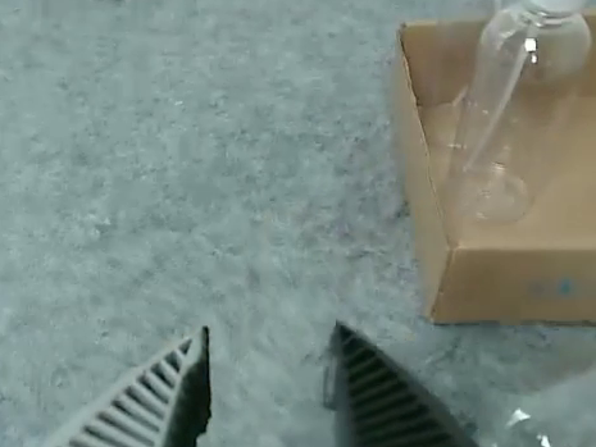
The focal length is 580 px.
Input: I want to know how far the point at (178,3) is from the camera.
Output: 44.0 cm or so.
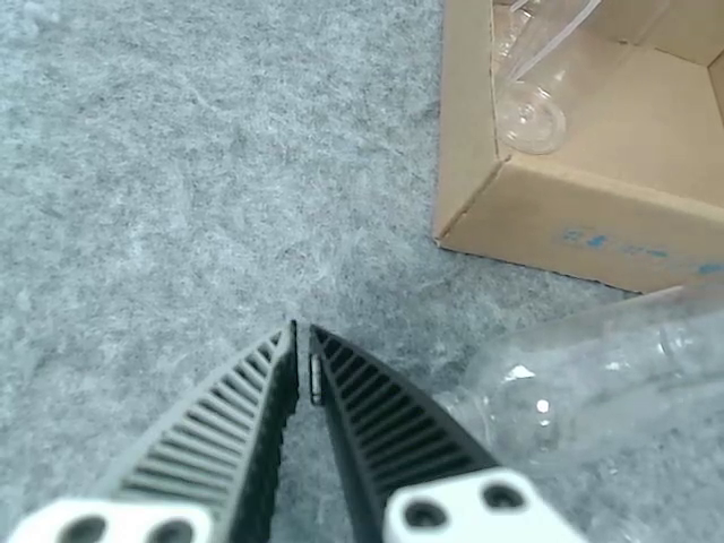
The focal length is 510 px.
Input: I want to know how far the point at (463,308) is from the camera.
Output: 18.1 cm or so.
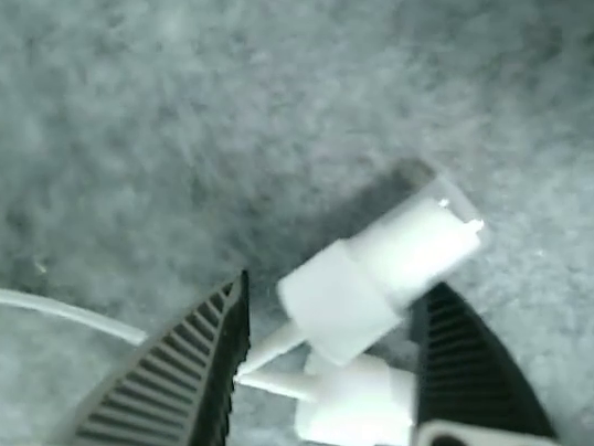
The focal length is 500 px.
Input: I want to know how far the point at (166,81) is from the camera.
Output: 9.7 cm or so.
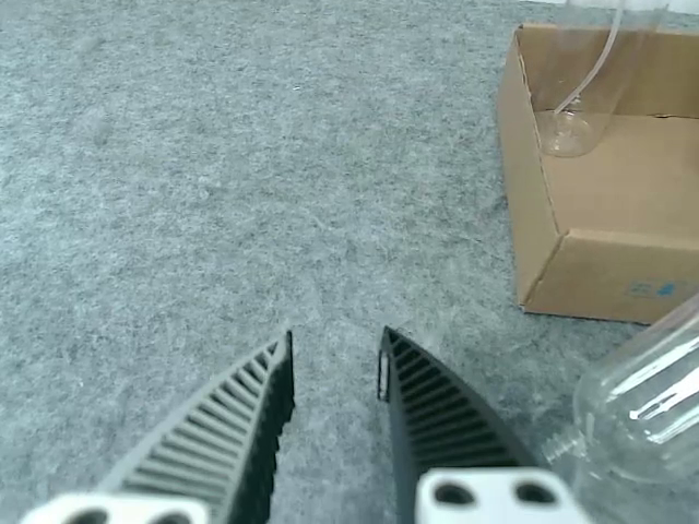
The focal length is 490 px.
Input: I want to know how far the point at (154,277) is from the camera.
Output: 25.3 cm or so.
